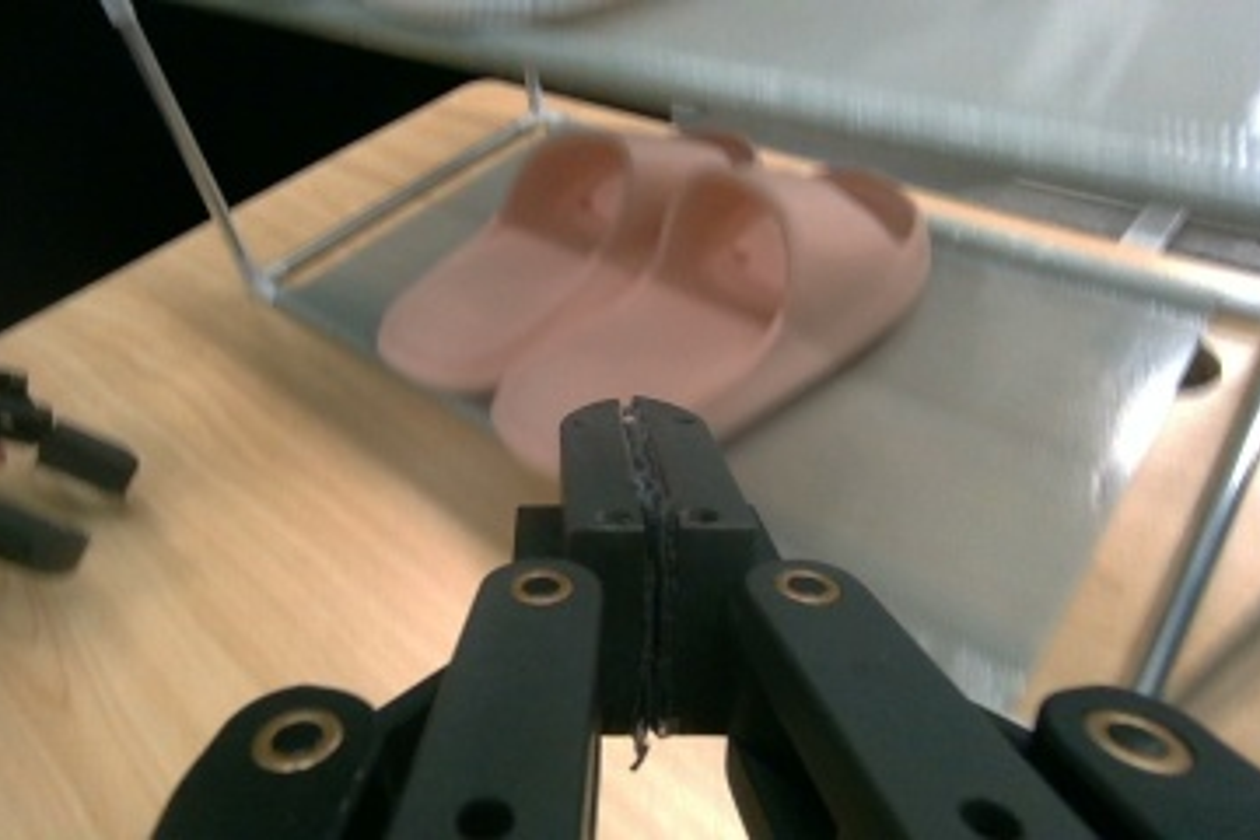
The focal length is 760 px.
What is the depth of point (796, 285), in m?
0.32
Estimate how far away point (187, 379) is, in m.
0.43
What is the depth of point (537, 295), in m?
0.39
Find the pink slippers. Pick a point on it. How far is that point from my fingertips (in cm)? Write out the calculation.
Where the fingertips would meet: at (621, 463), depth ≈ 11.2 cm
Pink slippers: at (663, 292), depth ≈ 37.0 cm
Ahead = object depth - fingertip depth = 37.0 - 11.2 = 25.8 cm
Right of the fingertips ≈ 4.1 cm
Down from the fingertips ≈ -6.8 cm
Straight-line distance = √(ahead² + right² + down²) = √(25.8² + 4.1² + (-6.8)²) = 27.0 cm
